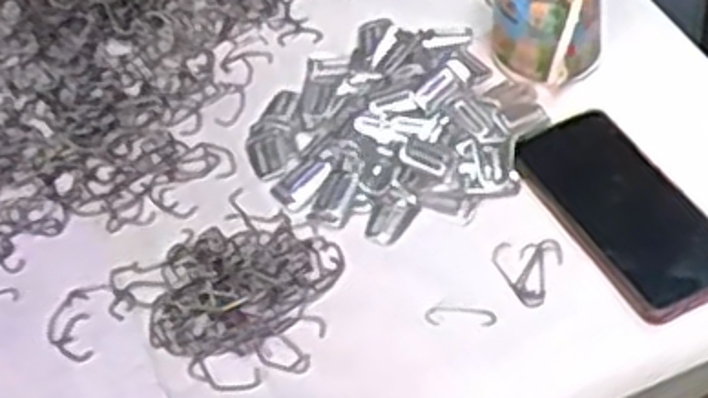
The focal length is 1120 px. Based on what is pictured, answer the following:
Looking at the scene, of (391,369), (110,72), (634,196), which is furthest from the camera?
(110,72)

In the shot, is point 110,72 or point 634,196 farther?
point 110,72

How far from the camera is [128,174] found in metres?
0.741

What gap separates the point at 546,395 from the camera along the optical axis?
62.1 cm

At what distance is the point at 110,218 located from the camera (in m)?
0.723

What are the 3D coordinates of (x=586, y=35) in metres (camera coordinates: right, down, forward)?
(0.161, -0.113, 0.766)

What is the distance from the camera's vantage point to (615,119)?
757 mm

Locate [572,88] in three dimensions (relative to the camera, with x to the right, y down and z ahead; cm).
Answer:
(15.5, -7.8, 78.6)

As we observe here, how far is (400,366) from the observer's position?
635 mm

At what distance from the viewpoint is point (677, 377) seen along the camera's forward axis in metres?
0.645

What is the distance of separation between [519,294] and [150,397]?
0.222m

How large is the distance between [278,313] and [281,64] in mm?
219

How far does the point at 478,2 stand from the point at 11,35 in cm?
35.0

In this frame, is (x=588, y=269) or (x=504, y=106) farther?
(x=504, y=106)

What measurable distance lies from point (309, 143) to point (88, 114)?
0.157 metres

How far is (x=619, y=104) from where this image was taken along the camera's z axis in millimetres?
778

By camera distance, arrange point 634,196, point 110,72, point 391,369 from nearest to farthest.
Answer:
1. point 391,369
2. point 634,196
3. point 110,72

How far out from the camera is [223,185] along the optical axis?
2.411 ft

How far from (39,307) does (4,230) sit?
6.9 cm

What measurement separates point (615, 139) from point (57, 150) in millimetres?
373

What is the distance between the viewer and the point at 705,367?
2.144 ft

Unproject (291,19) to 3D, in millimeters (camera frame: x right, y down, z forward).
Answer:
(-47, -134, 833)
